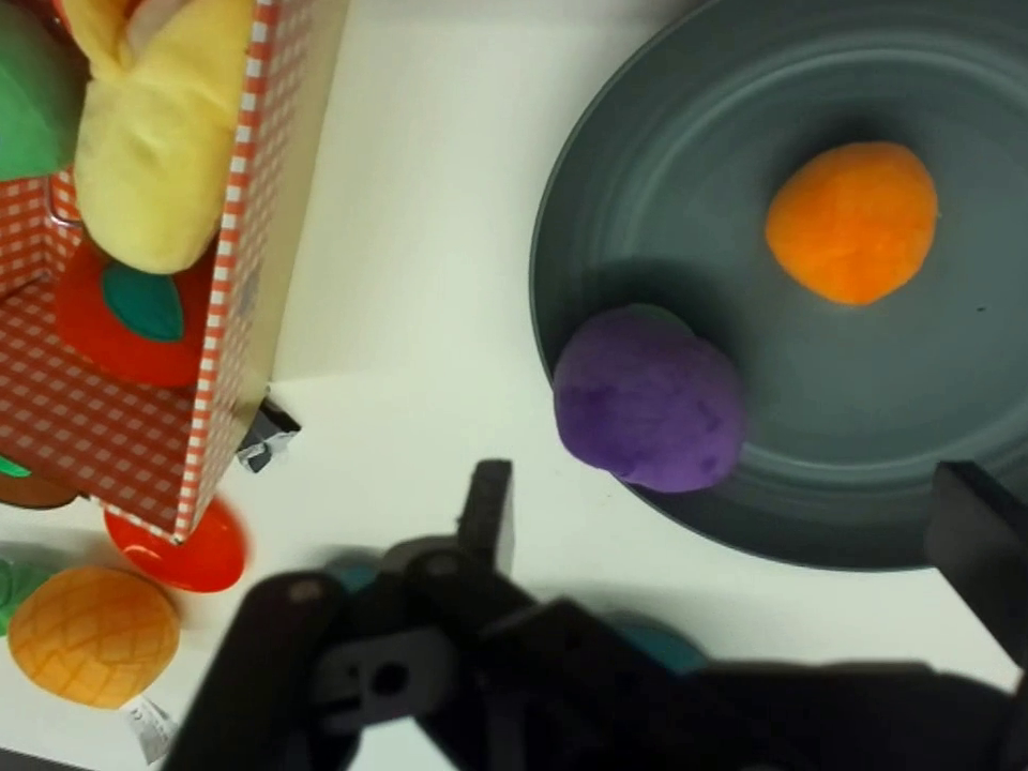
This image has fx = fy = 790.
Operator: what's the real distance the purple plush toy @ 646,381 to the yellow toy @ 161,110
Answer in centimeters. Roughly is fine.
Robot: roughly 19 cm
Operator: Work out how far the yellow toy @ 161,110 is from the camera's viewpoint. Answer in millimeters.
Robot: It's 262 mm away.
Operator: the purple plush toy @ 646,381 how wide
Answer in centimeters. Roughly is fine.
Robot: I'd estimate 8 cm.
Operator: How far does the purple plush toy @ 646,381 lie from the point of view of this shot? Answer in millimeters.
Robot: 297 mm.
